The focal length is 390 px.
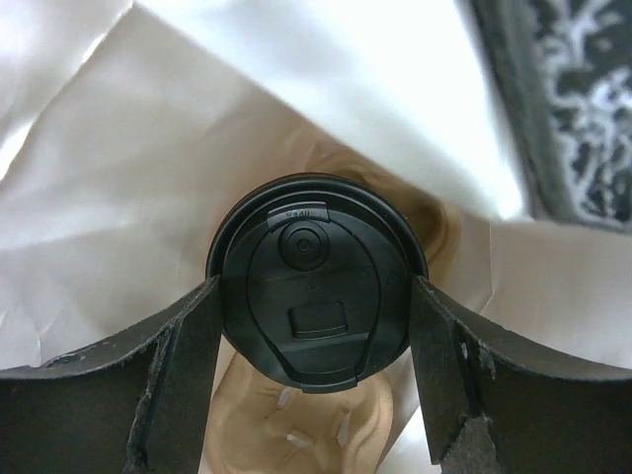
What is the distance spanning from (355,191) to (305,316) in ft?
0.17

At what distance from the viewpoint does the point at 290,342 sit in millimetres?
144

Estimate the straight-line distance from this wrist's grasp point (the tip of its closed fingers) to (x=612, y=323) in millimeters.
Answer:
175

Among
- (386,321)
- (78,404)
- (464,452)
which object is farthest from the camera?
(386,321)

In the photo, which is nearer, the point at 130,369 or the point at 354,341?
the point at 130,369

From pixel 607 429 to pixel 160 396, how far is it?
0.278 ft

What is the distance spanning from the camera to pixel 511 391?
6.9cm

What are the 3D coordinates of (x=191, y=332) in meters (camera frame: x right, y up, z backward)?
(-0.037, -0.026, -0.108)

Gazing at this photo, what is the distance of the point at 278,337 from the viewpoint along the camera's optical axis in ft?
0.47

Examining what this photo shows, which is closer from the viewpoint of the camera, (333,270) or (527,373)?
(527,373)

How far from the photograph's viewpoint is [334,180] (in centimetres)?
14.7

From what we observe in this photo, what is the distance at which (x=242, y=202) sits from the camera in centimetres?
14.4

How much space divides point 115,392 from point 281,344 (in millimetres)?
79

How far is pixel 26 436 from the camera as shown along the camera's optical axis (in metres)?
0.05

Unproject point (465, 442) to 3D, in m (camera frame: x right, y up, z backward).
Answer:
(0.034, -0.049, -0.092)

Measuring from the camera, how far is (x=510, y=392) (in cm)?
7.0

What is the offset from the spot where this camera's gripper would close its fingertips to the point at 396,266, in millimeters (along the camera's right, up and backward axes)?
(30, 8, 4)

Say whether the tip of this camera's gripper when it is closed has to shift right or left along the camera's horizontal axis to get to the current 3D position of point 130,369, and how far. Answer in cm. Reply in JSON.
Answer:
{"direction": "left", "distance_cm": 3.6}

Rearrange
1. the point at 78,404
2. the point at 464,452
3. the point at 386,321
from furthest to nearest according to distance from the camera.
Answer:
1. the point at 386,321
2. the point at 464,452
3. the point at 78,404

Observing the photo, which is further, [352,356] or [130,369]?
[352,356]

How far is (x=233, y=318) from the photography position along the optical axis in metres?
0.14

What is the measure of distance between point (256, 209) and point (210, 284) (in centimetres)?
3.2

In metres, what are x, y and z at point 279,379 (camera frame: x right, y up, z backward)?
(-0.015, -0.052, -0.142)

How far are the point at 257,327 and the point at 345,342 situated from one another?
0.03 metres

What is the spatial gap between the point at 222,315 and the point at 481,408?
94mm

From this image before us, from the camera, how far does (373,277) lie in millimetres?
145

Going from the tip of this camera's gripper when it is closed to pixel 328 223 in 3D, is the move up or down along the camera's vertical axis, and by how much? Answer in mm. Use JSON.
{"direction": "up", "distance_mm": 24}
